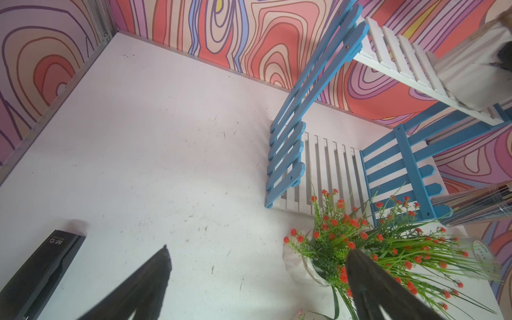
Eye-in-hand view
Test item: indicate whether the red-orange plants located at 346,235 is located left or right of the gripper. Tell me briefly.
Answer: For alignment with the red-orange plants located at 346,235, the direction of travel is right.
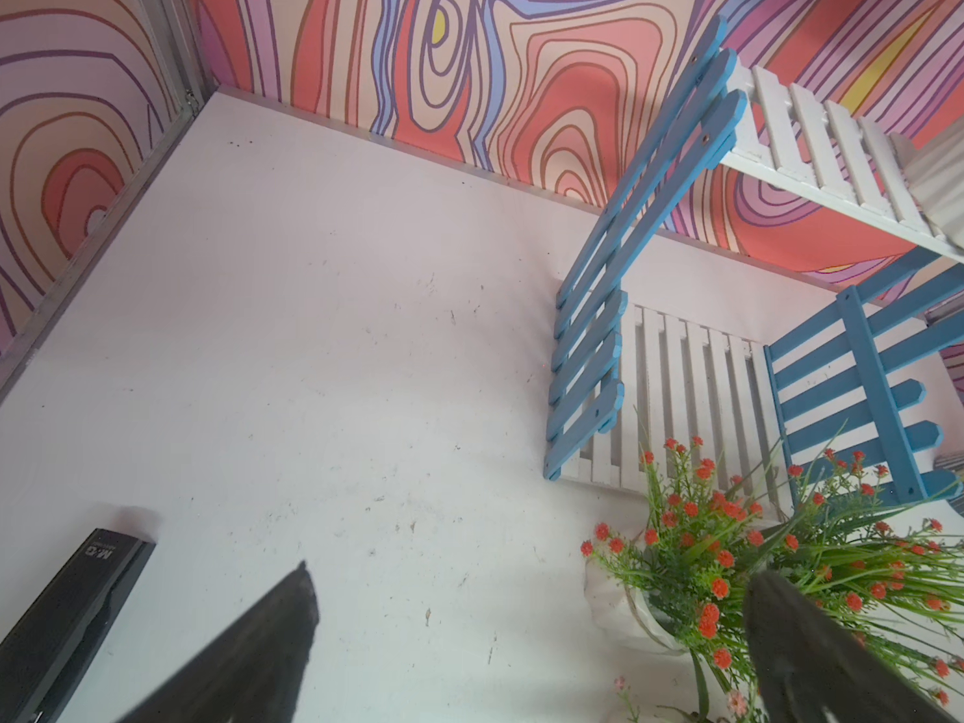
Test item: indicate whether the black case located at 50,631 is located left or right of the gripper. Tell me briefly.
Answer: For alignment with the black case located at 50,631, the direction of travel is left.
